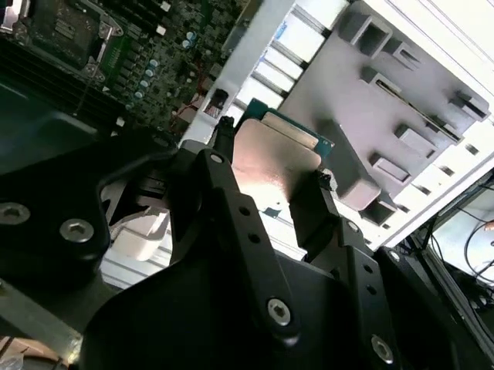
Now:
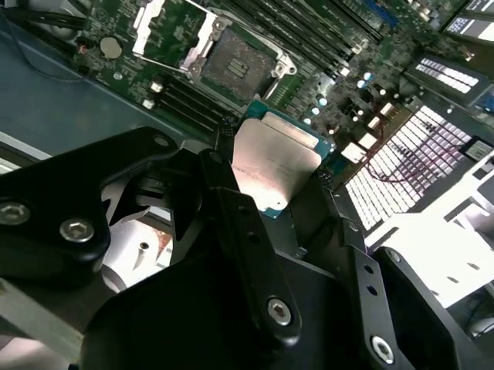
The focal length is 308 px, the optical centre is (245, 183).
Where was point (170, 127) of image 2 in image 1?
[12, 90]
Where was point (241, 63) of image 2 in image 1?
[67, 24]
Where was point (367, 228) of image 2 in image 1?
hidden
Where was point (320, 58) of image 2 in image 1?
[144, 19]
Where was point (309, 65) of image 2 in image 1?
[134, 27]
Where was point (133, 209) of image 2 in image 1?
on the gripper
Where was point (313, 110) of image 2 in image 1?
[147, 72]
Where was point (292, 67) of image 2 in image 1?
[119, 28]
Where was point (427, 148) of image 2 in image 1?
hidden
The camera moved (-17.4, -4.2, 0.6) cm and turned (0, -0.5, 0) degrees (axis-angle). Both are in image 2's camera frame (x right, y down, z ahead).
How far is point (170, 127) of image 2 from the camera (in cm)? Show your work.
In image 1: (12, 90)
Lens distortion: small
Without the rotation = (12, 90) rotated by (0, 0.5, 0) degrees = (16, 91)
Parallax in x = 16 - 170 = -154 px
Pixels from centre = 16 - 245 = -229 px
Depth = (focal length * move right - pixels from centre * move ahead) / parallax = (308 * (-17.4) - (-229) * 0.6) / (-154) = (-5359.2 - (-137.4)) / (-154) = -5221.8 / (-154) = 33.9 cm
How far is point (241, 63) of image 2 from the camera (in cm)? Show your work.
In image 1: (67, 24)
Lens distortion: small
Without the rotation = (67, 24) rotated by (0, 0.5, 0) degrees = (71, 25)
Parallax in x = 71 - 241 = -170 px
Pixels from centre = 71 - 245 = -174 px
Depth = (focal length * move right - pixels from centre * move ahead) / parallax = (308 * (-17.4) - (-174) * 0.6) / (-170) = (-5359.2 - (-104.4)) / (-170) = -5254.8 / (-170) = 30.9 cm
